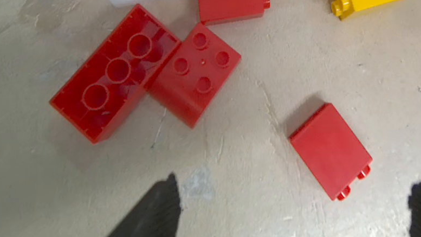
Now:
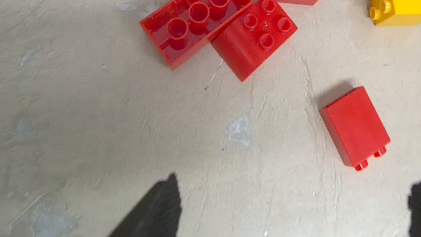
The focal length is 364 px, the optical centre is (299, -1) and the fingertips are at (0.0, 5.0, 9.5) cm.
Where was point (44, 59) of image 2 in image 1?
out of view
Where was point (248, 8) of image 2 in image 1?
[176, 50]
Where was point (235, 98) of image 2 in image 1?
[187, 149]
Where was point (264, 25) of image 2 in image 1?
[198, 65]
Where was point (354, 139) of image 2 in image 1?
[328, 168]
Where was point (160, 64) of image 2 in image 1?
[87, 139]
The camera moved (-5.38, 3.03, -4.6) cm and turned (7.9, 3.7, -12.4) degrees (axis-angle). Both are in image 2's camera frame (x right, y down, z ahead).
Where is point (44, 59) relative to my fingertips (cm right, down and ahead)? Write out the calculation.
Same point in image 1: out of view, so can't triangulate
Estimated depth ≈ 21.7 cm
Right of the camera ≈ -15.2 cm
Down from the camera ≈ 3.4 cm
Offset = (right, down, depth) - fingertips = (-15.2, 3.4, 21.7) - (0.0, 5.0, 9.5) = (-15.2, -1.6, 12.2) cm
Between the fingers? no
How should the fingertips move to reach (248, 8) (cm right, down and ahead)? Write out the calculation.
Same point in image 1: (176, 50)
Lens distortion: small
Corrected for the turn = (176, 50) rotated by (-7.9, -3.7, 12.4) degrees = (132, 72)
Disparity in x = 132 - 248 = -116 px
Pixels from centre = 132 - 299 = -167 px
Depth = (focal length · move right - pixels from centre · move ahead) / disparity = (364 · (-5.38) - (-167) · (-4.6)) / (-116) = (-1958.32 - 768.2) / (-116) = -2726.52 / (-116) = 23.5 cm
Right of the camera = (x - centre x) · depth / focal length = (248 - 299) · 23.5 / 364 = -3.3 cm
Down from the camera = (y - centre y) · depth / focal length = (8 - (-1)) · 23.5 / 364 = 0.6 cm
Offset = (right, down, depth) - fingertips = (-3.3, 0.6, 23.5) - (0.0, 5.0, 9.5) = (-3.3, -4.4, 14.0) cm
Between the fingers? no
